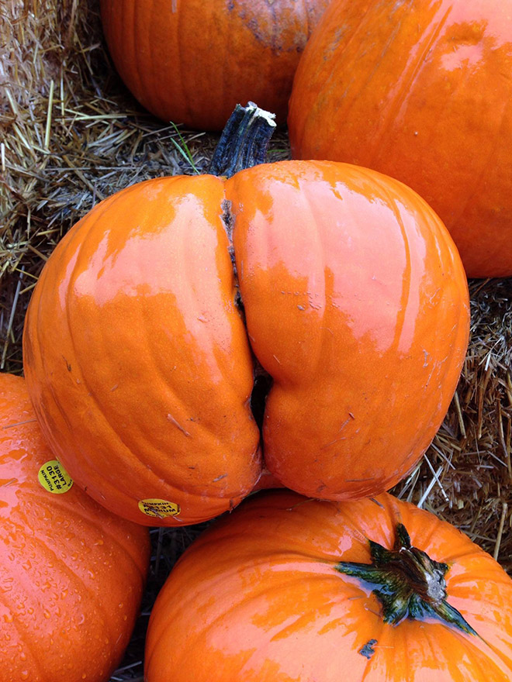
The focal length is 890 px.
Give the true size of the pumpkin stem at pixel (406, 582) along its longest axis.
11.9 centimeters
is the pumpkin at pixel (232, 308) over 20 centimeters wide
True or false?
True
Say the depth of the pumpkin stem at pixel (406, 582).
69.9 centimeters
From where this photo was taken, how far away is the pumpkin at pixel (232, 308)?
63.9 centimeters
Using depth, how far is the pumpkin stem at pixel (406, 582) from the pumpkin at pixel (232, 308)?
26.0 centimeters
